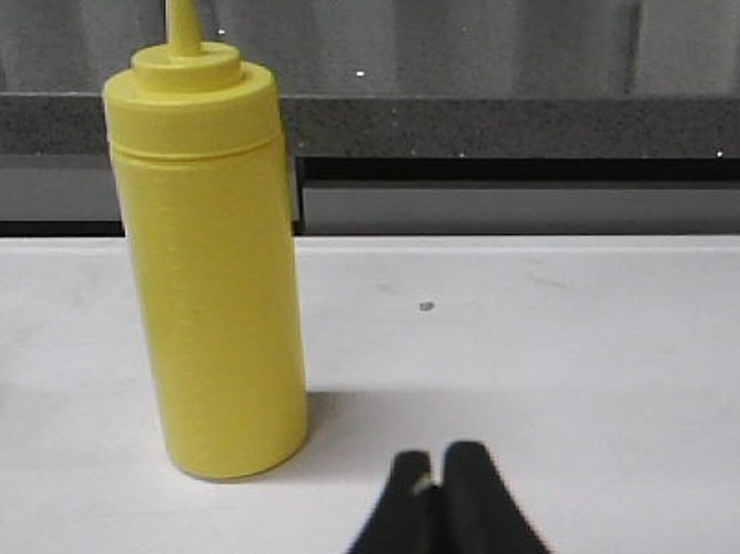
* **fingertip plane to the bottle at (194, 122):** 0.208 m.
* **left or right from the fingertips to the bottle:** Left.
* **gripper-frame up/down to the bottle:** Up by 0.009 m.
